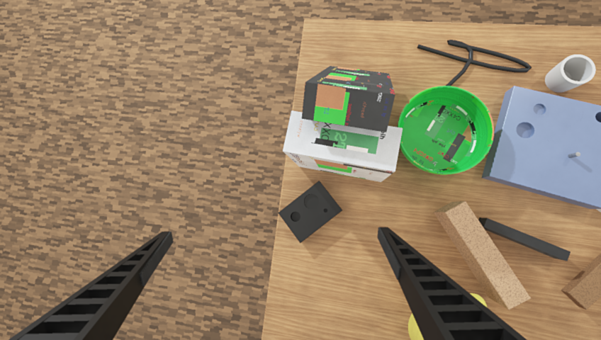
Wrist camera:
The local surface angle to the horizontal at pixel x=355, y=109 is 32°.
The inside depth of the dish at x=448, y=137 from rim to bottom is 41 millimeters.
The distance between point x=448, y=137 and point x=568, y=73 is 196 millimeters.
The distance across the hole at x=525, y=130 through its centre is 23 millimeters.
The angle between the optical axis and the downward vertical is 11°.
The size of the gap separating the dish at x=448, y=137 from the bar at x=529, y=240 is 73 millimeters.
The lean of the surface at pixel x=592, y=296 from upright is 90°.
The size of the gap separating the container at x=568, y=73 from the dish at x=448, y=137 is 114 millimeters.
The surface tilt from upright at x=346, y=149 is 90°.
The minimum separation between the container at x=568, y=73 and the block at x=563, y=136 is 16 millimeters.
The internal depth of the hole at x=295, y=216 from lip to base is 9 millimeters.
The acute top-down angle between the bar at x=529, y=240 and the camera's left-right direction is 24°.
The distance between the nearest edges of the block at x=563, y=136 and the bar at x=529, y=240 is 57 millimeters.
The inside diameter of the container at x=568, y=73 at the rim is 35 millimeters.
